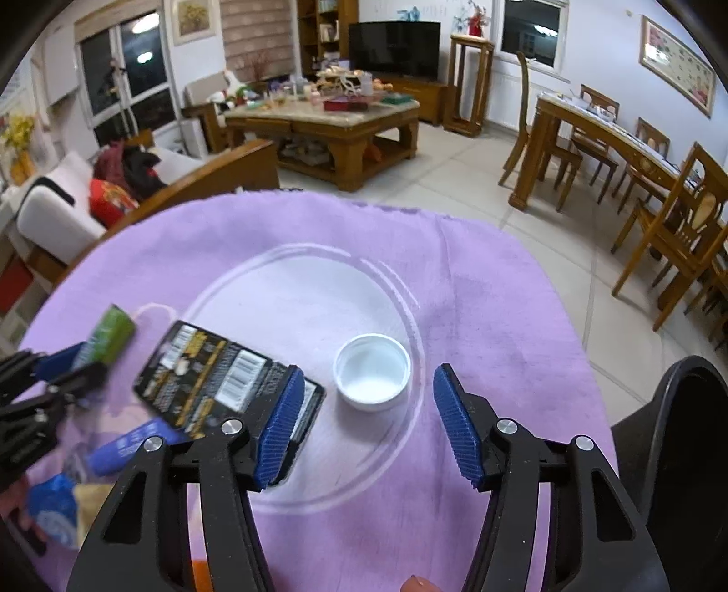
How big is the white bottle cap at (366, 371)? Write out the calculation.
Real span ≈ 3.6 cm
Endpoints: (333, 364), (409, 380)
Apparent span = √((409 − 333)² + (380 − 364)²) = 78 px
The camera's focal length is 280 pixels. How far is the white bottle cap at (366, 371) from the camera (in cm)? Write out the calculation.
Distance from the camera = focal length × real span / apparent span = 280 × 3.6 / 78 = 12.9 cm
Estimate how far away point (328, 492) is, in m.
0.102
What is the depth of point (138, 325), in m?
0.155
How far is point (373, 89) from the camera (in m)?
1.423
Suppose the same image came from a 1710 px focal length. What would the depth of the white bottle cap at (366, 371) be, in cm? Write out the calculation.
Distance from the camera = focal length × real span / apparent span = 1710 × 3.6 / 78 = 78.9 cm
